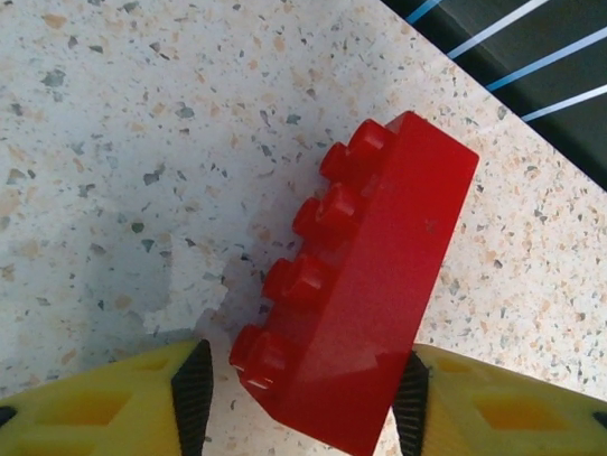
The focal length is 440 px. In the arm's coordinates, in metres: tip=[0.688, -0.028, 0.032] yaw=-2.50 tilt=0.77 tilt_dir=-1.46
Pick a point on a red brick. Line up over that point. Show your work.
Red brick: pixel (369, 284)
Going straight down, the gripper lands at: (301, 364)
Error right in the image: about 0.007 m
Error up in the image: about 0.017 m
Image right, in the arm's axes = (cos(yaw), sin(yaw)) = (cos(-2.50), sin(-2.50)) = (-0.801, -0.598)
Image up, in the arm's axes = (-sin(yaw), cos(yaw)) = (0.598, -0.801)
Move = error right * image right + error up * image up = 0.007 * (-0.801, -0.598) + 0.017 * (0.598, -0.801) = (0.005, -0.018) m
Goal = tip + move = (0.688, -0.028) + (0.005, -0.018) = (0.693, -0.046) m
Distance to move = sqrt(0.005^2 + (-0.018)^2) = 0.019 m
Already lined up (within 0.02 m)? 0.019 < 0.02, so yes
